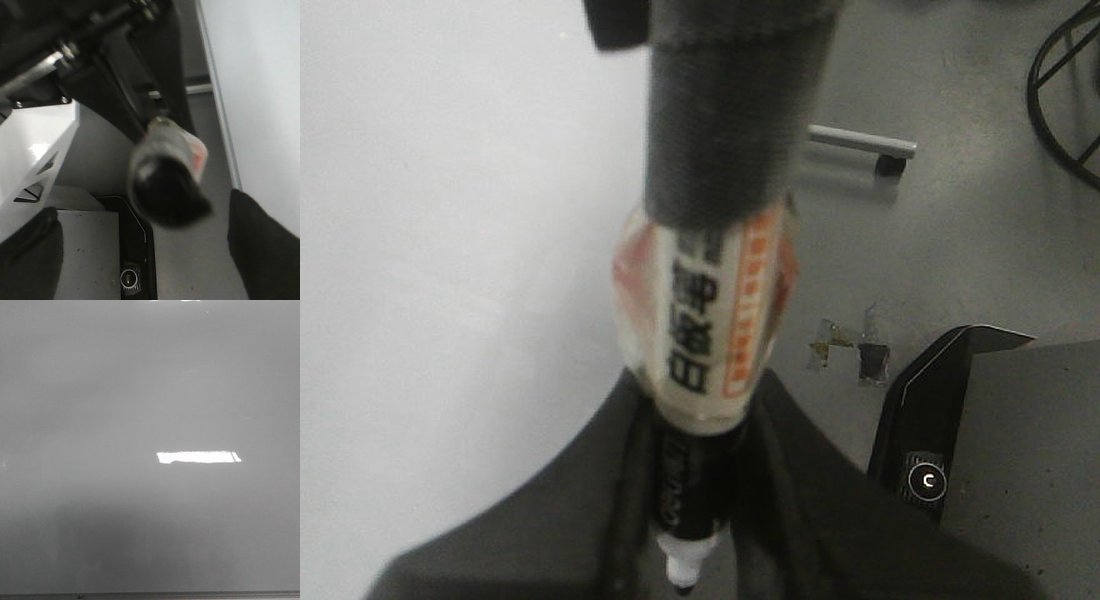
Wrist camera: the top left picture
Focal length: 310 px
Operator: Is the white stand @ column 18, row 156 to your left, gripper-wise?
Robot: Yep
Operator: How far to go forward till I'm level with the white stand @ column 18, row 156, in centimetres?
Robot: 36.0 cm
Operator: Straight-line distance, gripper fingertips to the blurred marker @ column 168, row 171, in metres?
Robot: 0.032 m
